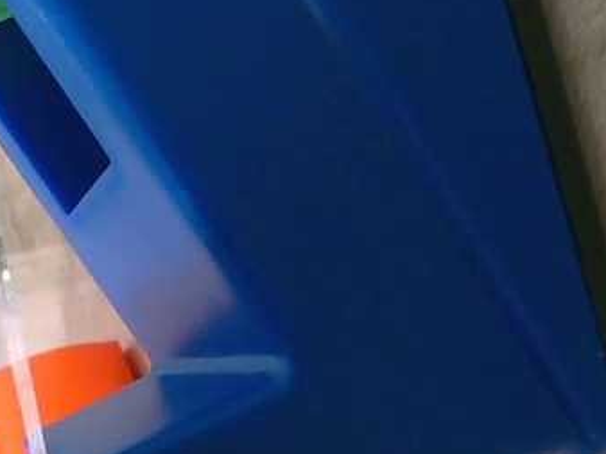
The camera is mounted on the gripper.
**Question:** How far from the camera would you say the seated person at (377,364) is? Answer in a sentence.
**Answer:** The camera can't see the seated person from here.

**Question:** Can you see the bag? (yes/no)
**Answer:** no

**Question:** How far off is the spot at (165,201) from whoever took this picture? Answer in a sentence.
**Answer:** The distance between the lens and the spot at (165,201) is 2.8 in.

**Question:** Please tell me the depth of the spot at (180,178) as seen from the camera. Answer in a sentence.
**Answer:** From the viewpoint of this photo, the spot at (180,178) is 2.7 in away.

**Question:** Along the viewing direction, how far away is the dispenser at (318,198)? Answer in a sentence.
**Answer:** Measured from the camera, the dispenser at (318,198) is 2.9 in away.

